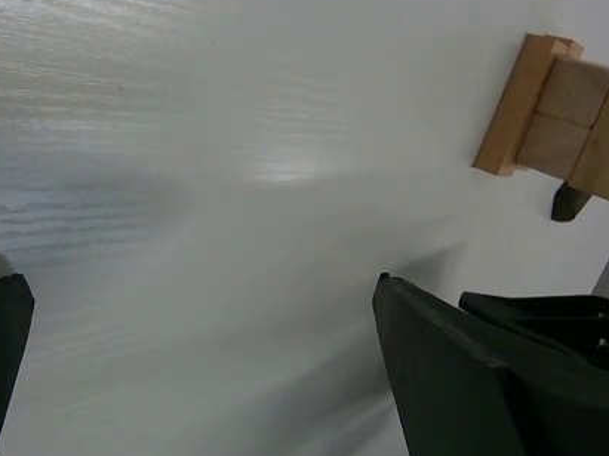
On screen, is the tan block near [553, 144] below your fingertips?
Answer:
No
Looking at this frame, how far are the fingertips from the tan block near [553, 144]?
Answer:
Approximately 249 mm
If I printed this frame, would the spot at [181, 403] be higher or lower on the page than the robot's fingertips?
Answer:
Lower
